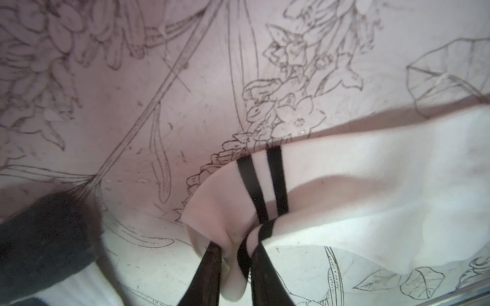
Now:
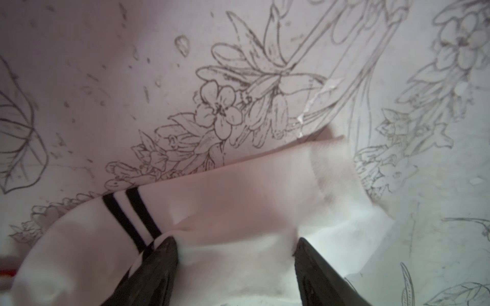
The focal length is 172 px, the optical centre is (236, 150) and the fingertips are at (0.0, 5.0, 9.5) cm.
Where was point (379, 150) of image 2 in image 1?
[273, 86]
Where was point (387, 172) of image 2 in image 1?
[286, 117]
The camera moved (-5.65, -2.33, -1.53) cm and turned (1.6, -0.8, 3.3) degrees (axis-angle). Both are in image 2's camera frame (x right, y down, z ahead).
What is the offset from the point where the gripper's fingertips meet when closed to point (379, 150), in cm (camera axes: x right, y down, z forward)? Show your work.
Match in image 1: (273, 86)
Lens distortion: small
Without the rotation = (273, 86) rotated by (-1.6, 0.8, -3.3) degrees = (272, 89)
Parallax in x = 272 − 379 = -107 px
Pixels from centre = 272 − 236 = 36 px
Depth = (focal length × move right − pixels from centre × move ahead) ÷ parallax = (172 × (-5.65) − 36 × (-1.53)) ÷ (-107) = (-971.8 − (-55.08)) ÷ (-107) = -916.72 ÷ (-107) = 8.6 cm
Right of the camera = (x − centre x) × depth ÷ focal length = (379 − 236) × 8.6 ÷ 172 = 7.1 cm
Down from the camera = (y − centre y) × depth ÷ focal length = (150 − 150) × 8.6 ÷ 172 = 0.0 cm
From the fingertips = (right, down, depth) − fingertips = (7.1, 0.0, 8.6) − (0.0, 5.0, 9.5) = (7.1, -5.0, -0.9) cm
Is that point where the fingertips would close? no
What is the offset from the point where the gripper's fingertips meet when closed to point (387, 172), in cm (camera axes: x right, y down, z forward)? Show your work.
Match in image 1: (286, 117)
Lens distortion: small
Without the rotation = (286, 117) rotated by (-1.6, 0.8, -3.3) degrees = (287, 119)
Parallax in x = 287 − 387 = -100 px
Pixels from centre = 287 − 236 = 51 px
Depth = (focal length × move right − pixels from centre × move ahead) ÷ parallax = (172 × (-5.65) − 51 × (-1.53)) ÷ (-100) = (-971.8 − (-78.03)) ÷ (-100) = -893.77 ÷ (-100) = 8.9 cm
Right of the camera = (x − centre x) × depth ÷ focal length = (387 − 236) × 8.9 ÷ 172 = 7.8 cm
Down from the camera = (y − centre y) × depth ÷ focal length = (172 − 150) × 8.9 ÷ 172 = 1.1 cm
From the fingertips = (right, down, depth) − fingertips = (7.8, 1.1, 8.9) − (0.0, 5.0, 9.5) = (7.8, -3.9, -0.6) cm
Is that point where the fingertips would close? no
